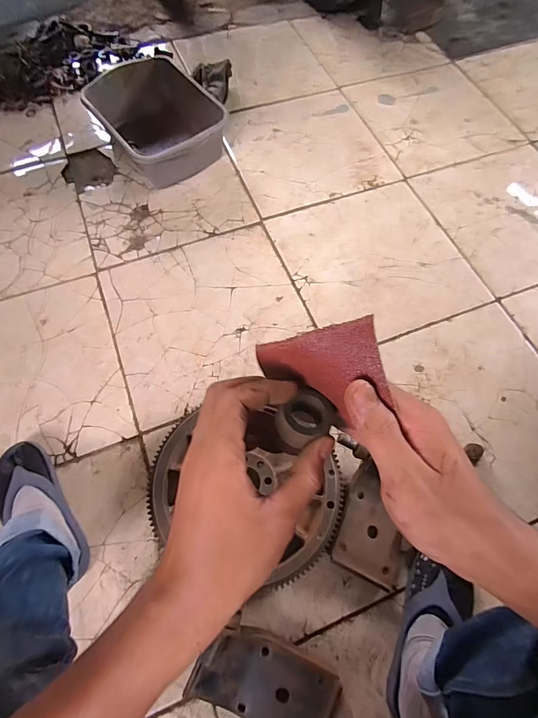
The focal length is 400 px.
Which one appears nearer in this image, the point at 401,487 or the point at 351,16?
the point at 401,487

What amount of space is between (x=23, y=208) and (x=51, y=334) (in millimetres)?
382

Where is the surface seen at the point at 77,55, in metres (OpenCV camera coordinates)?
(-0.578, -0.916, 1.196)

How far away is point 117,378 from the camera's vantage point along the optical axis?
0.786 meters

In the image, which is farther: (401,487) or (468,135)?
(468,135)

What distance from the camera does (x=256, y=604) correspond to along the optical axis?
620 millimetres

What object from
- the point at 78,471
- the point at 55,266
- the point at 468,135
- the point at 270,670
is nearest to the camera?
the point at 270,670

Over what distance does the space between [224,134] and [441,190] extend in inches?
23.29

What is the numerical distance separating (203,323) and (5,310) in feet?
1.455

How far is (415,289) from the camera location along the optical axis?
894 millimetres

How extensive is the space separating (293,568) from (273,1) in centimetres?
172.8

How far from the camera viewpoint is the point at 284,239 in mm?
935

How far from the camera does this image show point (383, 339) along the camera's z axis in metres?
0.837

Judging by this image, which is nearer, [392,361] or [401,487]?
[401,487]

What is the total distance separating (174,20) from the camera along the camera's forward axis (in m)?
1.313

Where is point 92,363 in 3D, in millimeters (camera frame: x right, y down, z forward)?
(-355, 8, 795)

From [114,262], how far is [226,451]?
826 mm

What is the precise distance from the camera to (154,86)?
104.8 centimetres

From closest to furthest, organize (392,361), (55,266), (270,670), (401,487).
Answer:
(401,487) → (270,670) → (392,361) → (55,266)

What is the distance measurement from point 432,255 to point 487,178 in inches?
12.22

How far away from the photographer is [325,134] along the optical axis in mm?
1092

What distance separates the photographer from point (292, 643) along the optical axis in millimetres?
584

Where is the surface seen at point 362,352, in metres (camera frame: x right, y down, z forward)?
(0.050, -0.004, 0.211)
